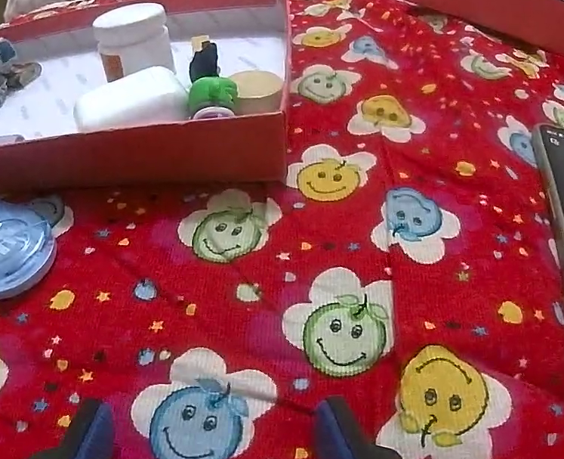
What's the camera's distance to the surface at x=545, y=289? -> It's 0.152 metres away.
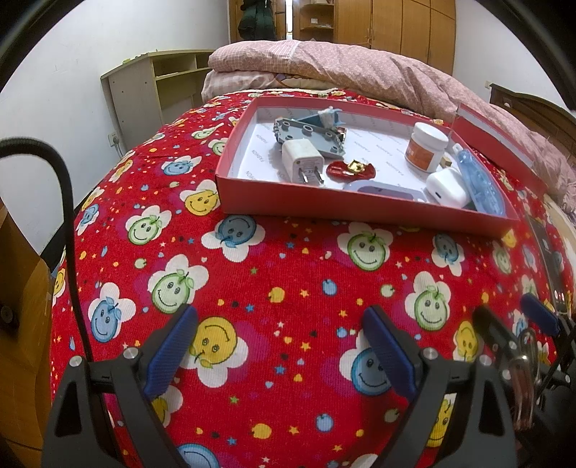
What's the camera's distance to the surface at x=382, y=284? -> It's 0.121 metres away.
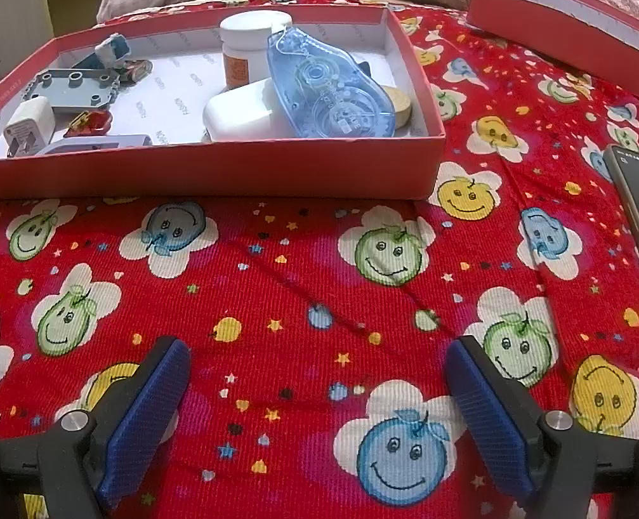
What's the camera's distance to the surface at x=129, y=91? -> It's 0.220 metres away.
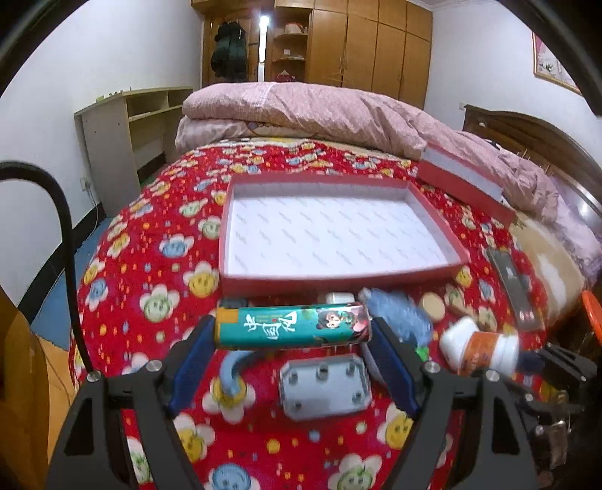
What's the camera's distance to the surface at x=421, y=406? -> It's 0.056 metres away.
